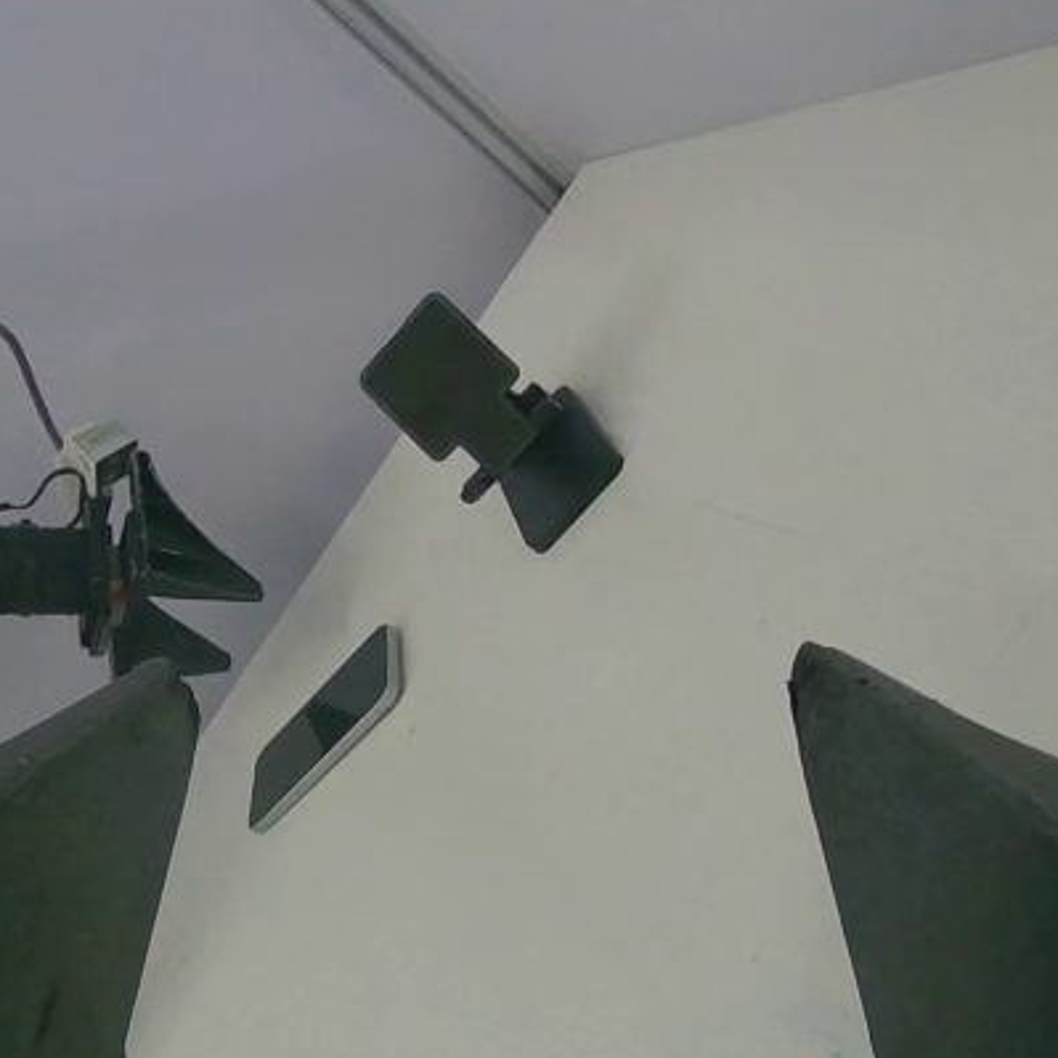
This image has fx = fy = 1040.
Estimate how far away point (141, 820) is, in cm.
12.7
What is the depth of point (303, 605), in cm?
81.4
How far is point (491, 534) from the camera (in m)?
0.63
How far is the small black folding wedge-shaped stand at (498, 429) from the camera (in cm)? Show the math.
Real size: about 13.8 cm
Edge pixels: (394, 338), (588, 507)
Size in pixels = sqrt((588 - 394)^2 + (507 - 338)^2) = 257 px
Distance from the camera = focal length * real size / size in pixels = 1040 * 13.8 / 257 = 55.8 cm
